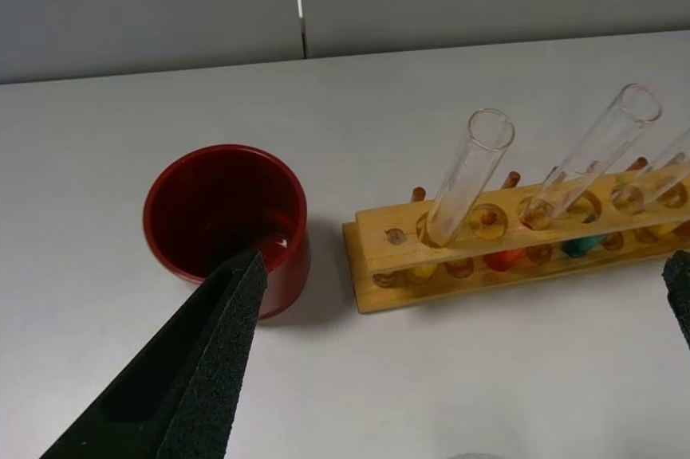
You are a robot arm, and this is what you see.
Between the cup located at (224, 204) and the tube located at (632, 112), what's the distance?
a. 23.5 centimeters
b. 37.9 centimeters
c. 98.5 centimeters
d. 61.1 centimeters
a
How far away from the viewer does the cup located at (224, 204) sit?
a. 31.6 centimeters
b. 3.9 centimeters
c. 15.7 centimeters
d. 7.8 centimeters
a
